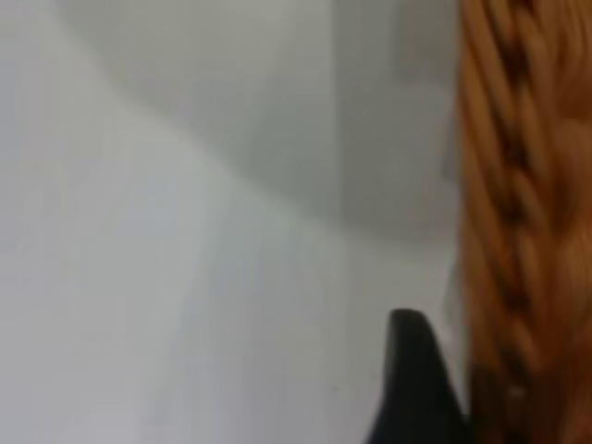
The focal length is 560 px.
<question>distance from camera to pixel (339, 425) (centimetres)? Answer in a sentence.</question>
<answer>The depth is 23.2 cm.</answer>
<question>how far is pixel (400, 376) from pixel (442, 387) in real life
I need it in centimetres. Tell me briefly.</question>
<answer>Around 0.7 cm, point to point.</answer>
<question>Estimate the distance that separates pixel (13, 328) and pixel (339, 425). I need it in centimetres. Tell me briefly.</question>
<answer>Straight line: 17.8 cm.</answer>
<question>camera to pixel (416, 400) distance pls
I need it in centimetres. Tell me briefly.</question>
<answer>Depth: 9.3 cm.</answer>
